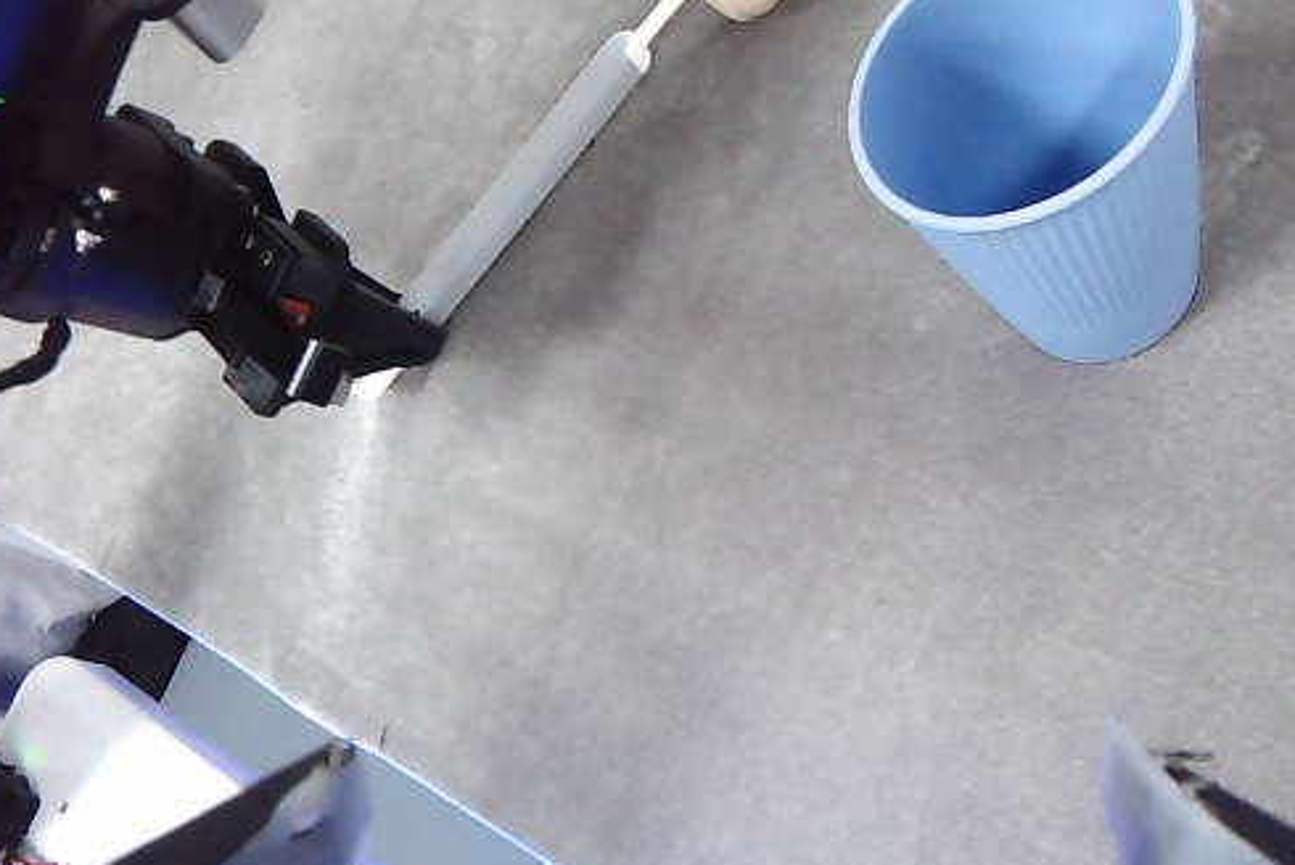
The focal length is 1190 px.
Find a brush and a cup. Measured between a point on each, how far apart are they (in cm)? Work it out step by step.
Brush: pixel (527, 175), depth ≈ 50.6 cm
Cup: pixel (1095, 268), depth ≈ 29.4 cm
Offset across the image ≈ 19.9 cm
Depth offset = 50.6 - 29.4 = 21.2 cm
Straight-line distance = sqrt(offset across the image^2 + depth offset^2) = sqrt(19.9^2 + 21.2^2) = 29.1 cm
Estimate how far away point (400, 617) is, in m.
0.478
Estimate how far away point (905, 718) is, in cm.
36.5
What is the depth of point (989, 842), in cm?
34.2
